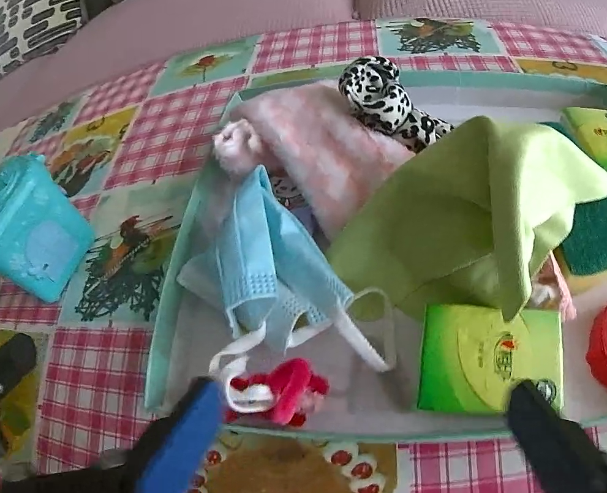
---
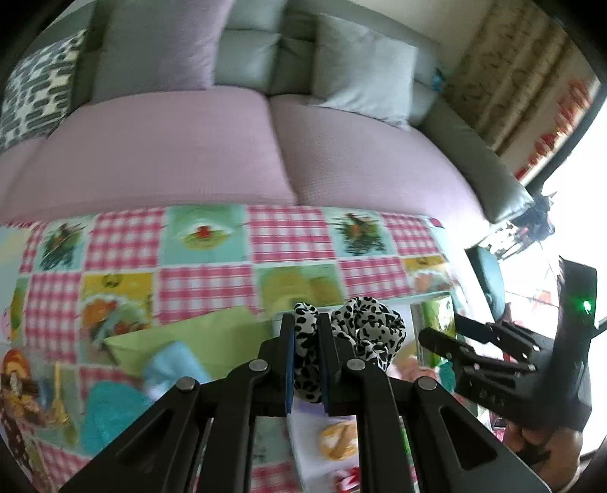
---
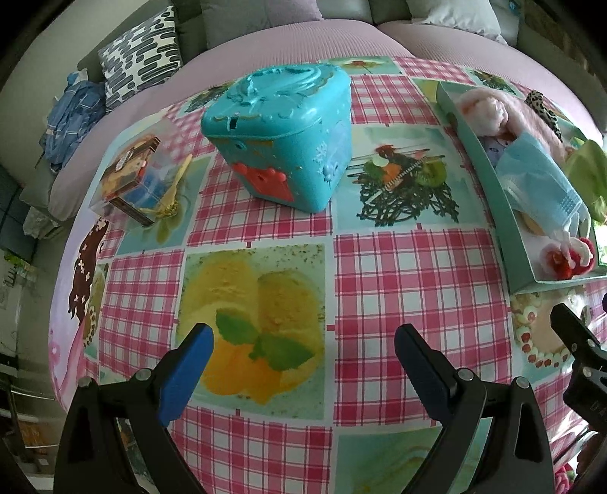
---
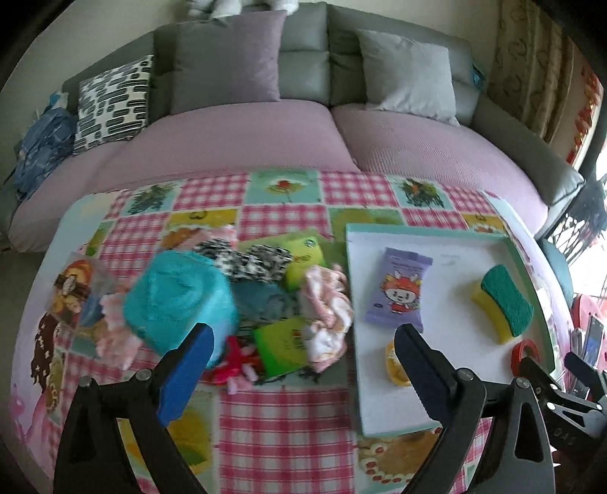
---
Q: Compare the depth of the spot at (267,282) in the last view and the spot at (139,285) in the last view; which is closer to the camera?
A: The spot at (139,285) in the last view
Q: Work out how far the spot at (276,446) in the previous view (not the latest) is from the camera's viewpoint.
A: 11.0 centimeters
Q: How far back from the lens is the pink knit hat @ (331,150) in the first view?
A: 19.0 centimeters
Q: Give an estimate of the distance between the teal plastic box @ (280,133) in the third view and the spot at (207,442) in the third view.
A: 19.5 centimeters
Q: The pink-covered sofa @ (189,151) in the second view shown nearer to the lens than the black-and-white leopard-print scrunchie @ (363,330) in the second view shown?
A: No
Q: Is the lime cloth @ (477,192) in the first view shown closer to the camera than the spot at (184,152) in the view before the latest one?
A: Yes
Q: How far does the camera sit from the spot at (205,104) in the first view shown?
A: 32.7 centimeters
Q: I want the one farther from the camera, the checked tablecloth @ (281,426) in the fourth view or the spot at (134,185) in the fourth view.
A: The spot at (134,185) in the fourth view
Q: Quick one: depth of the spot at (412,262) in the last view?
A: 25.6 centimeters
